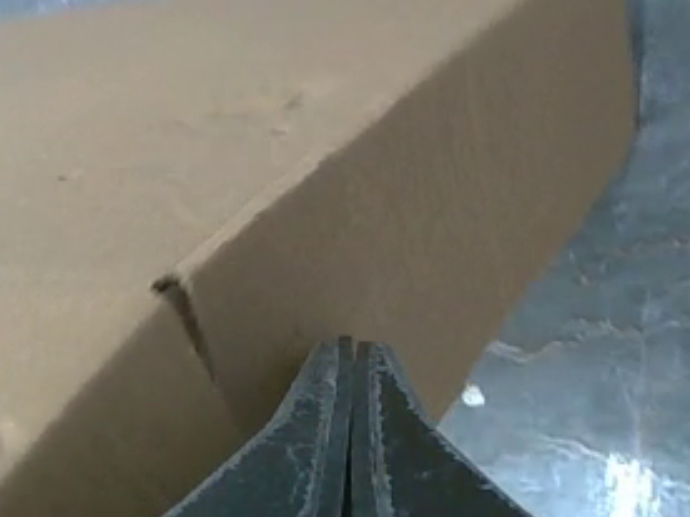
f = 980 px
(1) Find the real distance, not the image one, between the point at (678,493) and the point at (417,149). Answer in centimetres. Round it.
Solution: About 14 cm
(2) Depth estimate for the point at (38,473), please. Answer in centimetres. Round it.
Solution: About 11 cm
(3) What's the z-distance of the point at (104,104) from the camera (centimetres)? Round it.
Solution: About 22 cm
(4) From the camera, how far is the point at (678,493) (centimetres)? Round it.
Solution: About 26 cm
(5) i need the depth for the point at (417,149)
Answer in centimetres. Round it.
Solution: About 18 cm
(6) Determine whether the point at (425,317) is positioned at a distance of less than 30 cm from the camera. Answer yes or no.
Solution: Yes
